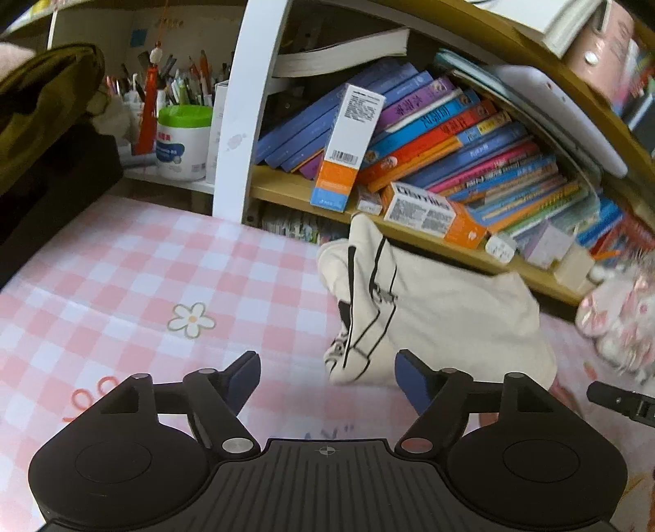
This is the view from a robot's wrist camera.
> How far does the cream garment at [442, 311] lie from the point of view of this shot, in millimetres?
264 mm.
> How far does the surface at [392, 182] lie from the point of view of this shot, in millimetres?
374 mm.
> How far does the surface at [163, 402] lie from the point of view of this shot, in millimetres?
79 mm.
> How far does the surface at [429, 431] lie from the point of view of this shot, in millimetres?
65 mm.
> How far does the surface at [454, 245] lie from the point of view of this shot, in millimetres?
381 mm.
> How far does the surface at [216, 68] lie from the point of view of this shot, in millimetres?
413 mm.
